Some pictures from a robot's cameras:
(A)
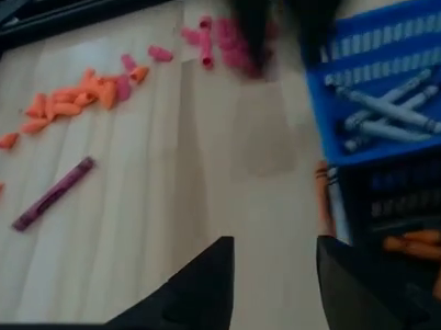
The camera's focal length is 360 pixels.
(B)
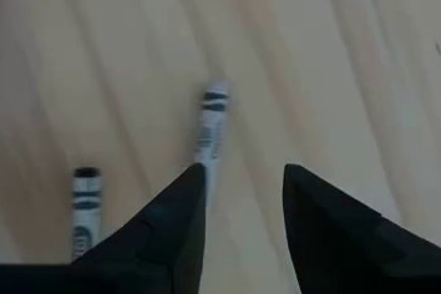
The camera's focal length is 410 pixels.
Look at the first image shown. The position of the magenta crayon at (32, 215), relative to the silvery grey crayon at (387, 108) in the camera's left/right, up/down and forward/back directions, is 26.7 centimeters to the left, 7.4 centimeters down and 5.1 centimeters forward.
